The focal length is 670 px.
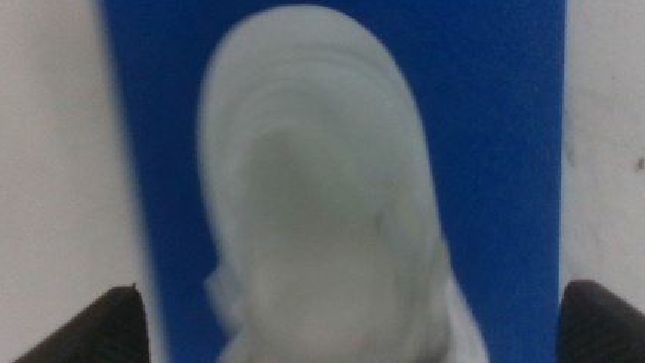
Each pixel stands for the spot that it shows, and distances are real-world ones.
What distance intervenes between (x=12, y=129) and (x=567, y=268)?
0.140 m

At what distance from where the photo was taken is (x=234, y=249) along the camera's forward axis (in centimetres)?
16.0

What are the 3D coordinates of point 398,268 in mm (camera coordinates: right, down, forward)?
(18, 20, 156)

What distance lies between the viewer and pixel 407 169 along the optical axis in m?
0.156

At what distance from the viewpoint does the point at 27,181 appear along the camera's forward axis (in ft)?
0.553

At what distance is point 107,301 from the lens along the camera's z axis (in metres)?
0.116

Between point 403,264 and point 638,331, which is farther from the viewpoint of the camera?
point 403,264

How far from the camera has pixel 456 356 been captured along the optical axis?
163mm

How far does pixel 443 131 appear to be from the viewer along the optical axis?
0.512ft

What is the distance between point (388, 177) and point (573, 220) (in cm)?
4.8

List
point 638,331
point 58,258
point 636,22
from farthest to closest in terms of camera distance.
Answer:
point 58,258
point 636,22
point 638,331

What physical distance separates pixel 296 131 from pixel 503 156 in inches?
1.96

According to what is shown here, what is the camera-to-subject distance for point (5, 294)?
17.9cm

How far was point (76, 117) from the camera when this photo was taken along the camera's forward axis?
16.3 cm

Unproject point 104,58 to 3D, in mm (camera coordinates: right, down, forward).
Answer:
(-51, -29, 158)

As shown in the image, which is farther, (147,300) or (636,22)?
(147,300)

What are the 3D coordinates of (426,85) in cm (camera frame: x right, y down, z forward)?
(2.4, -2.2, 15.3)

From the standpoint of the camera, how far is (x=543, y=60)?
0.496ft

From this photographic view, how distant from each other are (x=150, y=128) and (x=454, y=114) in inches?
2.85

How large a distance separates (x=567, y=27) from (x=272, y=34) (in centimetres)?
6.6

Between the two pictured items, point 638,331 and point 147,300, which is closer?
point 638,331

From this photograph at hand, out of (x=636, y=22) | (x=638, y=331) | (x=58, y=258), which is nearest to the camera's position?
(x=638, y=331)

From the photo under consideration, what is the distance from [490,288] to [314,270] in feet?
0.151
